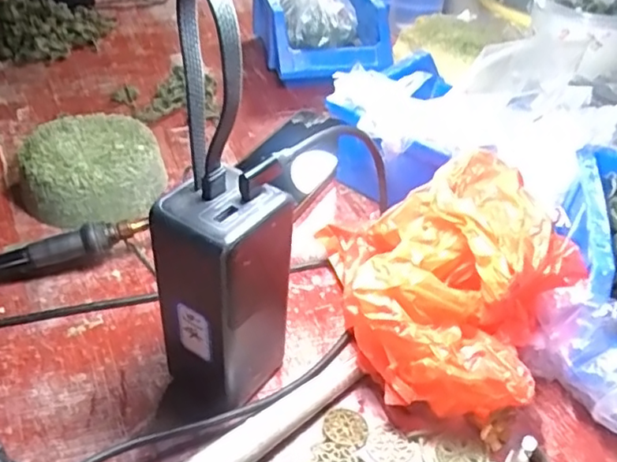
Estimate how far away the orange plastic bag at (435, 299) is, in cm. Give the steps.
Edge pixels: (411, 191), (525, 404)
Physical size ≈ 14.9 cm
Size in the image = √((525 - 411)² + (404 - 191)²) = 242 px
Focal length ≈ 610 px
Depth = focal length · physical size / size in the image = 610 · 14.9 / 242 = 37.6 cm
